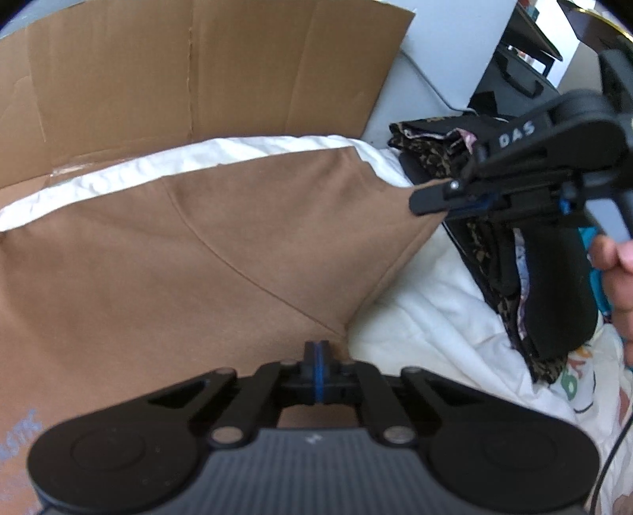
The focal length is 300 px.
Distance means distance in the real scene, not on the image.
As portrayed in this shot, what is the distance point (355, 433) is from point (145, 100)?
0.37 meters

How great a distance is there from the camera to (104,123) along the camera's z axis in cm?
24.8

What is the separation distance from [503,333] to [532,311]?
0.124 feet

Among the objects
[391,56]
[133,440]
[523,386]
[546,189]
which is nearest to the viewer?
[133,440]

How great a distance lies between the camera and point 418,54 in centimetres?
30.5

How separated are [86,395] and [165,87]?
0.31 meters

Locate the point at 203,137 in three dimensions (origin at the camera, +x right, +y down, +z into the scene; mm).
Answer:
(-137, -182, 317)

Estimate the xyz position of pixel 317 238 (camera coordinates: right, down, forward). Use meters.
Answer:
(0.003, -0.038, 0.241)

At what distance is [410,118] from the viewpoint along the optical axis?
39.5 centimetres

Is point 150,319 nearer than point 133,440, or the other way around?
point 133,440

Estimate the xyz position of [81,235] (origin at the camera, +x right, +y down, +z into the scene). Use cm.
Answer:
(-19.9, -4.3, 19.4)

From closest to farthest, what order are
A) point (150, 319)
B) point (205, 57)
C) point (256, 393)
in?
point (256, 393) < point (150, 319) < point (205, 57)

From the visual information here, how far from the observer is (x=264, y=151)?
306mm

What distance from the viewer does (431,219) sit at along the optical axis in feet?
0.62

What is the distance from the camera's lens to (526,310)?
212mm

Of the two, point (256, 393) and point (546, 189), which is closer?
point (256, 393)

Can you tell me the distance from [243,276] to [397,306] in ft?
0.40

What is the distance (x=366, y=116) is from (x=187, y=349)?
35.7cm

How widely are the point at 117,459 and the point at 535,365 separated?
0.955 feet

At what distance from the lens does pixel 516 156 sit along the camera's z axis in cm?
10.2

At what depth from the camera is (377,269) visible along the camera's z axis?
0.22 metres

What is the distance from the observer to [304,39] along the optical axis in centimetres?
23.7

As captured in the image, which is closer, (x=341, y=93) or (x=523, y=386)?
(x=523, y=386)
